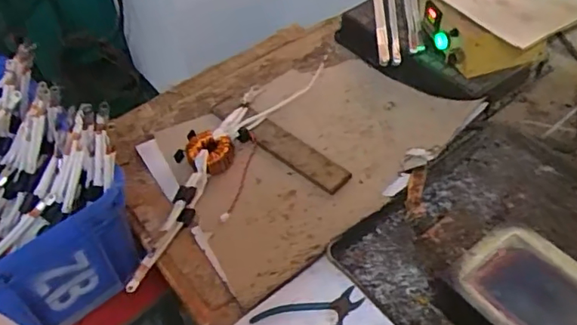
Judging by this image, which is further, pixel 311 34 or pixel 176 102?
pixel 311 34

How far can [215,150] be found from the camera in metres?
0.912

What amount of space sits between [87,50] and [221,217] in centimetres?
147.6

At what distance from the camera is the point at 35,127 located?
0.799 metres

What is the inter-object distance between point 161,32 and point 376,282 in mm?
1366

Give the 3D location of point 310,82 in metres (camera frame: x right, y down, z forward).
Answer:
(0.042, -0.159, 1.068)

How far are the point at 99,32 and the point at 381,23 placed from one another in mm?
1295

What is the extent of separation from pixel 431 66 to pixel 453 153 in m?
0.197

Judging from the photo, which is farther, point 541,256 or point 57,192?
point 57,192

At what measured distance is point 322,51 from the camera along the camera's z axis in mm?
1140

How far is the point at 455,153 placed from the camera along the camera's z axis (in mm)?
904

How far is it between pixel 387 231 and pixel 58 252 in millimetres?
466

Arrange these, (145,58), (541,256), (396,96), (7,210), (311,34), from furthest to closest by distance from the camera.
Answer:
(145,58) > (311,34) > (396,96) > (7,210) > (541,256)

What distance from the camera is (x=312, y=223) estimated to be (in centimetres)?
84.8

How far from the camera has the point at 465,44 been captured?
37.10 inches

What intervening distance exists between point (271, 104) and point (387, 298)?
44.3cm

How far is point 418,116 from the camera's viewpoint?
0.959 meters

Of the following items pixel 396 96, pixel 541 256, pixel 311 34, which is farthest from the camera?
pixel 311 34

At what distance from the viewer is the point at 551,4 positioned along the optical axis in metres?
0.921

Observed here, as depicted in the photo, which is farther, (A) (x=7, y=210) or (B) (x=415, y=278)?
(A) (x=7, y=210)

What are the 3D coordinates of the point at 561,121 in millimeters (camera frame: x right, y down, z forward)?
(488, -74, 967)

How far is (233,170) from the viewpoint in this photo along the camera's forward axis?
0.940 metres

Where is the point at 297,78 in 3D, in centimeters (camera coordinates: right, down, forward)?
(1.7, -16.6, 107.5)
